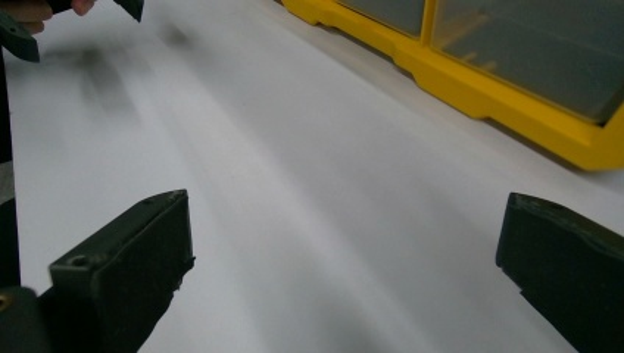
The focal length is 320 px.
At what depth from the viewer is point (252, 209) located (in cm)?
19.3

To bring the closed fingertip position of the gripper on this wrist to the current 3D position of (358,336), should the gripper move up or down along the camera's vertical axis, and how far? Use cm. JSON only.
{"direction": "down", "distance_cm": 6.3}

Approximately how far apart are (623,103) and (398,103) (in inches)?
4.70

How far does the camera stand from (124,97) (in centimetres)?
28.7

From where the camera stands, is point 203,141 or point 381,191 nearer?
point 381,191

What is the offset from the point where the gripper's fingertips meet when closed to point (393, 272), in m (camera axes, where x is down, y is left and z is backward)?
(0.039, -0.032, -0.046)

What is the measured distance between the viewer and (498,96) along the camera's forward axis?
190mm

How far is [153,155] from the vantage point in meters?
0.234

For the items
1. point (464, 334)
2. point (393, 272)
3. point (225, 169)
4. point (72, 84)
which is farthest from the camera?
point (72, 84)

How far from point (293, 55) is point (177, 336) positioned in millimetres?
240

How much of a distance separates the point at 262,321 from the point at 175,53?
0.283 metres

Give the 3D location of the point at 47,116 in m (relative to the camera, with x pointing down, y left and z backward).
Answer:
(-0.054, 0.236, -0.284)

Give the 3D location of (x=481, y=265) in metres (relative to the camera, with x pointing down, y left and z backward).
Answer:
(0.043, -0.083, -0.155)

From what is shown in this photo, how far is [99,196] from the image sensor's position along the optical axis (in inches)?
8.53

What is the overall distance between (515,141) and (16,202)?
0.338 metres

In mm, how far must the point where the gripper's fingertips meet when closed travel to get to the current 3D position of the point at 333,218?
71

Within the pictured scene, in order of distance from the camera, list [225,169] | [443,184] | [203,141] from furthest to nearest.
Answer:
[203,141] → [225,169] → [443,184]

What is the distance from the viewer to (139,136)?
9.87 inches

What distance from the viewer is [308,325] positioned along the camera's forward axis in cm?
14.8

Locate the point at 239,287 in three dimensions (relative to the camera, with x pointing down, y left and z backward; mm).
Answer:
(57, 37, -164)

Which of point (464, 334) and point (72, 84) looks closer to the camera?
point (464, 334)

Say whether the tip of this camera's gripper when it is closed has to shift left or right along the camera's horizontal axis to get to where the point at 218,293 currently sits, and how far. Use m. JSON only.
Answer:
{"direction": "left", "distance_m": 0.056}

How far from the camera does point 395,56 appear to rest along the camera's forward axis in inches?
9.60

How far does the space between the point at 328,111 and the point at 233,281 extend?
138 mm

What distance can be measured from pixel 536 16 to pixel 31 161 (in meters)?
0.353

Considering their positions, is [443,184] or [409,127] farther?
[409,127]

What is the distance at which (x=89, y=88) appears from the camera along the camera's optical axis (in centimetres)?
30.4
